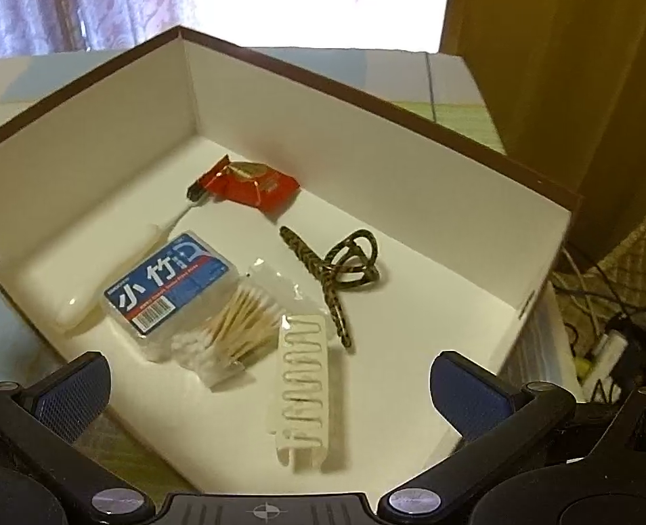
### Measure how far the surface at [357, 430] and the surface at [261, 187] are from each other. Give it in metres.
0.198

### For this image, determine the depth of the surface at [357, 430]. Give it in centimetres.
30.2

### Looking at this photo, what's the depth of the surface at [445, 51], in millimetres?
600

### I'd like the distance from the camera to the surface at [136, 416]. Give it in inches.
11.6

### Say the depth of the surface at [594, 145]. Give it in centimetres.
71.3

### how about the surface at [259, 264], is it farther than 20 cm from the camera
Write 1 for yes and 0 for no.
1

